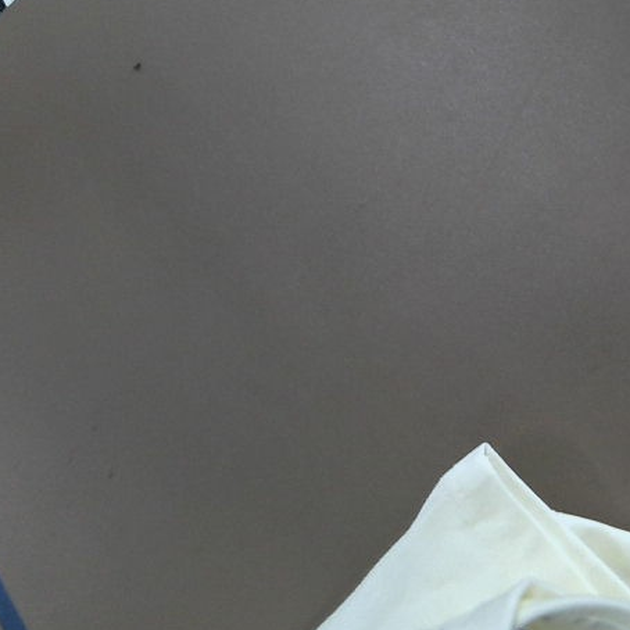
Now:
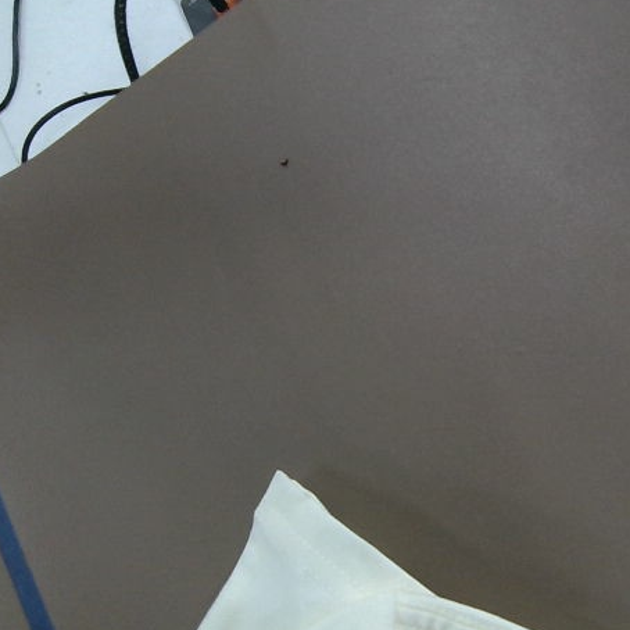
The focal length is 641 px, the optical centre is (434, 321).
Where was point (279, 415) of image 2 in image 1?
[156, 301]
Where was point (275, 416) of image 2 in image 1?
[152, 303]
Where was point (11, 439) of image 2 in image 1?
out of view
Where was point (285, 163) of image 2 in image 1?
[138, 65]
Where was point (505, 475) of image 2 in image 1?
[361, 321]
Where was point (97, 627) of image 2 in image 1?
[14, 521]
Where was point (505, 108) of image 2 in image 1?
out of view
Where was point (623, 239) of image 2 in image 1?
[448, 86]
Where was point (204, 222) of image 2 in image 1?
[74, 136]
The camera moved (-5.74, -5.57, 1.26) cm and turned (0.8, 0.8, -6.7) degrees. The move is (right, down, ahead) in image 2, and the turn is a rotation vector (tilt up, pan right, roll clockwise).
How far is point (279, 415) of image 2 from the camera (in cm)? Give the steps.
Match in image 1: (156, 301)
Lens distortion: small
Without the rotation = (156, 301) rotated by (-0.8, -0.8, 6.7) degrees = (149, 277)
Parallax in y = 277 - 415 = -138 px
Pixels from centre = 277 - 321 = -44 px
Depth = (focal length × move down - pixels from centre × move ahead) / parallax = (641 × (-5.57) - (-44) × 1.26) / (-138) = (-3570.37 - (-55.44)) / (-138) = -3514.93 / (-138) = 25.5 cm
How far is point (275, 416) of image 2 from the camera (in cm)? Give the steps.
Match in image 1: (152, 303)
Lens distortion: small
Without the rotation = (152, 303) rotated by (-0.8, -0.8, 6.7) degrees = (145, 278)
Parallax in y = 278 - 416 = -138 px
Pixels from centre = 278 - 321 = -43 px
Depth = (focal length × move down - pixels from centre × move ahead) / parallax = (641 × (-5.57) - (-43) × 1.26) / (-138) = (-3570.37 - (-54.18)) / (-138) = -3516.19 / (-138) = 25.5 cm
